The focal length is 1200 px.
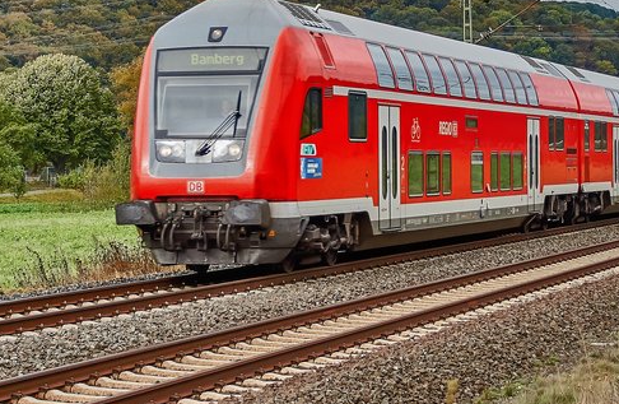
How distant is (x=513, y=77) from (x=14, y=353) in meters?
17.8

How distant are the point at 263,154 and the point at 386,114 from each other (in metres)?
3.90

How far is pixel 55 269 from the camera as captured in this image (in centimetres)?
2336

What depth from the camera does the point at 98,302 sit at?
1653cm

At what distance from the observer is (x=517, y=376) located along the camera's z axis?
11607 mm

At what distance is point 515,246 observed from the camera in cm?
2525

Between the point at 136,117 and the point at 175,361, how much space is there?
8.14 m

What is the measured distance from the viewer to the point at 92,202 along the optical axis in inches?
1947

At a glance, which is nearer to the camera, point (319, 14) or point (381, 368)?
point (381, 368)

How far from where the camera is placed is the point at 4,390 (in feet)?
33.1

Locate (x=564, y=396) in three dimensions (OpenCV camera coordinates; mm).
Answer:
(2231, 1702, 10449)

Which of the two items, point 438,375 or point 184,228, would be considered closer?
point 438,375

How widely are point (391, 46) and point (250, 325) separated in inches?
394

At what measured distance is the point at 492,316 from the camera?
14.6m

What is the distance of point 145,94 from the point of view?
1897 centimetres

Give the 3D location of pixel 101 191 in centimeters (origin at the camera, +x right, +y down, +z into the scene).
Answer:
(-800, -41, 4716)

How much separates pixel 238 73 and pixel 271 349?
7.00 metres

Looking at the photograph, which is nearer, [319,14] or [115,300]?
[115,300]

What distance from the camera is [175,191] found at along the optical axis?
18.3 metres

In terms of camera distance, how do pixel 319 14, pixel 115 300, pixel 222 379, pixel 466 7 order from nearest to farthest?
pixel 222 379 < pixel 115 300 < pixel 319 14 < pixel 466 7

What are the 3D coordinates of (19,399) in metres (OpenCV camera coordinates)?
(-2.35, 1.60, 10.05)

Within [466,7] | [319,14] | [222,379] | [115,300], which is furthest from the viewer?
[466,7]

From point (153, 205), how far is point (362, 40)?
16.3ft
